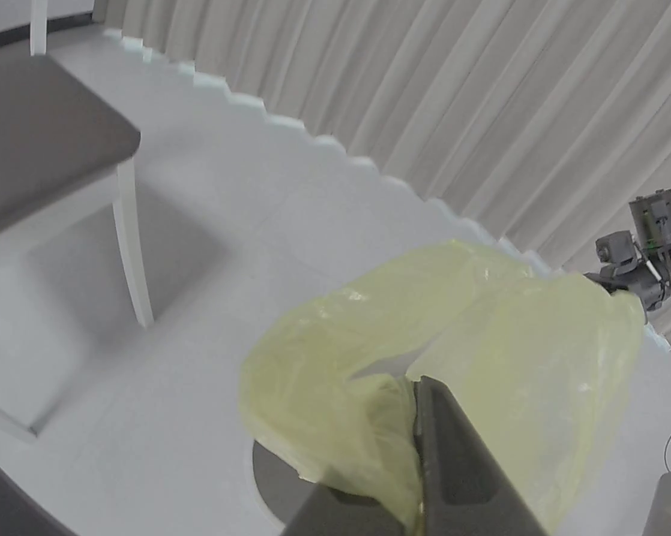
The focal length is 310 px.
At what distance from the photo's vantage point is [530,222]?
1.238 meters

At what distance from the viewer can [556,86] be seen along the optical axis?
82.9 cm

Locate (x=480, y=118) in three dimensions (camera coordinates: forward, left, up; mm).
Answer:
(1037, -555, 583)

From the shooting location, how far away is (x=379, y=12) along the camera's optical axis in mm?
940

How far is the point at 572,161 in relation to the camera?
3.210ft

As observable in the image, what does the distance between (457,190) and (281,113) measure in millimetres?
898

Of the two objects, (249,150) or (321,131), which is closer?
(249,150)

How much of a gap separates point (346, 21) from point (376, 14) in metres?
0.133

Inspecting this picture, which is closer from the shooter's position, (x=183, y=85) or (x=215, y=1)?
(x=215, y=1)

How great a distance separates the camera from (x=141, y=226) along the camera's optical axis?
2.540 feet

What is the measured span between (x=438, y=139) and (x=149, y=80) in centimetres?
135.0

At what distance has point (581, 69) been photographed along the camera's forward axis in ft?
2.474

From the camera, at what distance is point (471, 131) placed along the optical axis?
3.545 feet

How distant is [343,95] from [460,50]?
1.729 feet

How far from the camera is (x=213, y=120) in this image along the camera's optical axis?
3.849 feet

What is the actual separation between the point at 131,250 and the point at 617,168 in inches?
62.14

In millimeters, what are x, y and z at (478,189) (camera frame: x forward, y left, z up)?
(1215, -611, 333)

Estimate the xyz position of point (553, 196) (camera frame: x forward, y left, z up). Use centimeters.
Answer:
(110.4, -93.3, 29.1)

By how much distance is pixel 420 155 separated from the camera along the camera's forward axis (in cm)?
126.7

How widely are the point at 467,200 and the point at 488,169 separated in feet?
0.576

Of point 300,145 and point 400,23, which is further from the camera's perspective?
point 300,145
